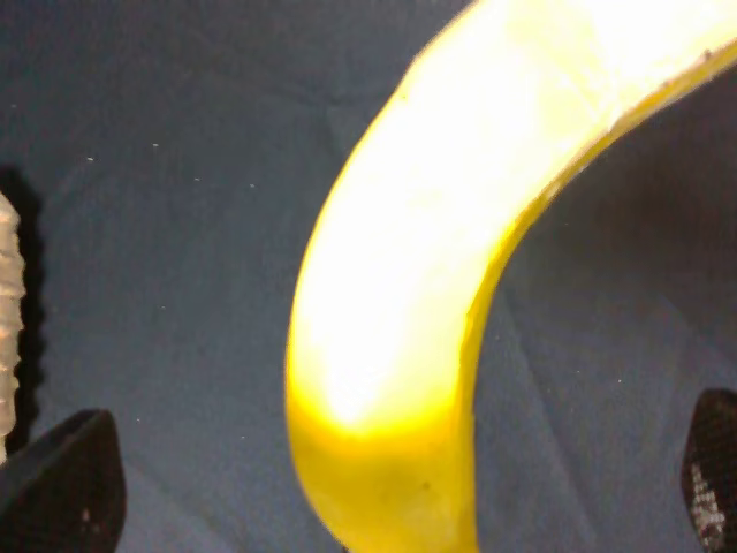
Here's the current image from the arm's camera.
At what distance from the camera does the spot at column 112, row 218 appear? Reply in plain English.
354 millimeters from the camera.
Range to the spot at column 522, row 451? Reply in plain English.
It's 312 millimeters away.
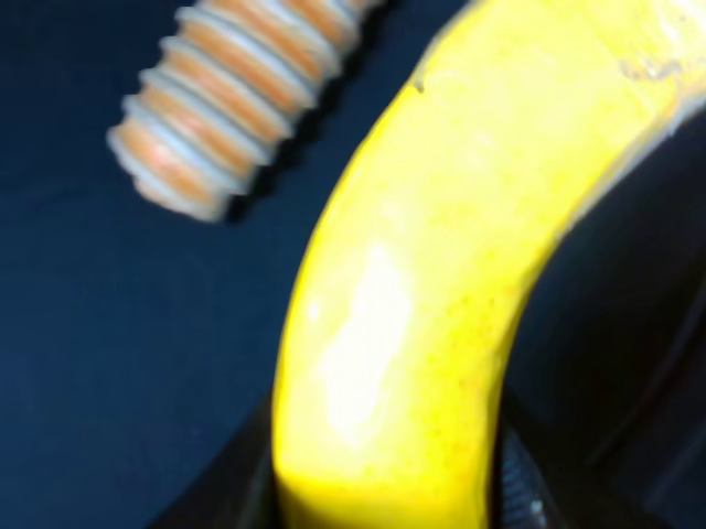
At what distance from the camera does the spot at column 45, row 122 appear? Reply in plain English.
304 millimeters from the camera.
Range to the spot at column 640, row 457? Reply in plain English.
It's 272 millimeters away.
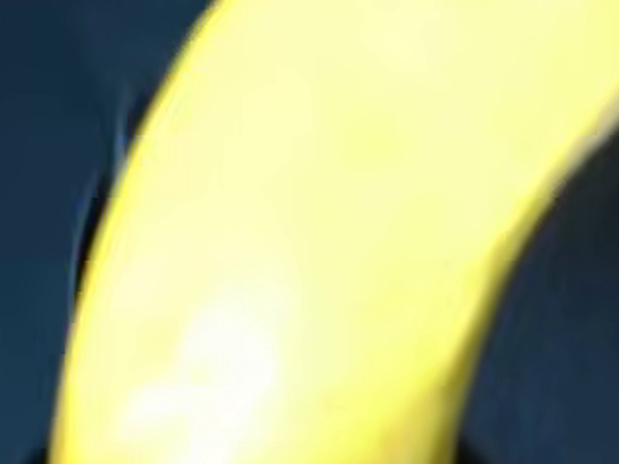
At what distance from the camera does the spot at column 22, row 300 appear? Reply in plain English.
315 millimeters from the camera.
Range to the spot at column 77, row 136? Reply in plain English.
It's 319 millimeters away.
